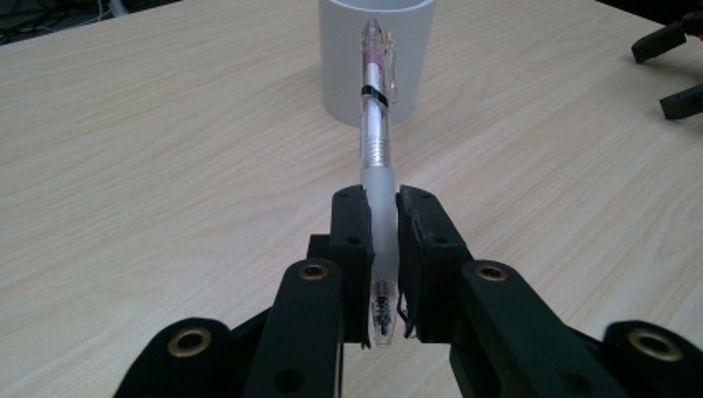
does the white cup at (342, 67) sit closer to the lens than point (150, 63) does Yes
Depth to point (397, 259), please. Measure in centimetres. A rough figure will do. 10 cm
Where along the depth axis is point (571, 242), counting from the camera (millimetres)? 232 mm
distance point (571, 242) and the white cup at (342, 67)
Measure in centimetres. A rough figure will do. 20 cm
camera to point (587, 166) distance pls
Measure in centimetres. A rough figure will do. 28 cm
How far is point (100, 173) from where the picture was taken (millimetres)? 260 mm
